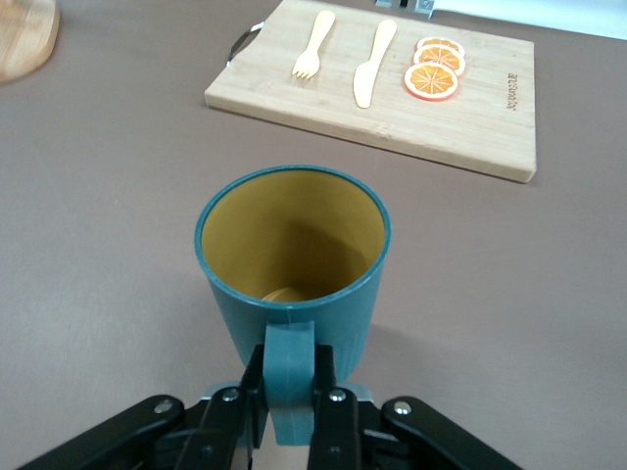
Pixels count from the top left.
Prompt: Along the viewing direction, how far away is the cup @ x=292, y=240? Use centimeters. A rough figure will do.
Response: Roughly 21 cm from the viewpoint.

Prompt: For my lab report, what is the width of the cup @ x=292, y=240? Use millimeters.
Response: roughly 70 mm

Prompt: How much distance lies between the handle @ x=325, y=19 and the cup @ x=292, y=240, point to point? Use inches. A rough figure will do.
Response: About 15 in.

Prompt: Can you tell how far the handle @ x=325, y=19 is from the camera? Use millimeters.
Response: 468 mm or so.

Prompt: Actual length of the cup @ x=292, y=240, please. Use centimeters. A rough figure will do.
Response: I'd say 11 cm.

